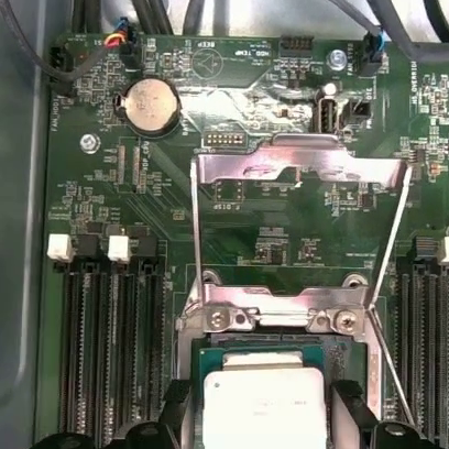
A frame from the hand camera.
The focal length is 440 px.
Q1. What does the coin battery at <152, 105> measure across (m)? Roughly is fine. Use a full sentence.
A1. The true width of the coin battery at <152, 105> is 0.02 m.

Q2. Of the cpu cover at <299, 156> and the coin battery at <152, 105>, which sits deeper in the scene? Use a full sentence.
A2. Measured from the camera, the farther of the cpu cover at <299, 156> and the coin battery at <152, 105> is the coin battery.

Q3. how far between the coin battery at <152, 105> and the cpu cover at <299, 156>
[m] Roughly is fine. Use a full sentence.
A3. The direct distance between the coin battery at <152, 105> and the cpu cover at <299, 156> works out to 0.07 m.

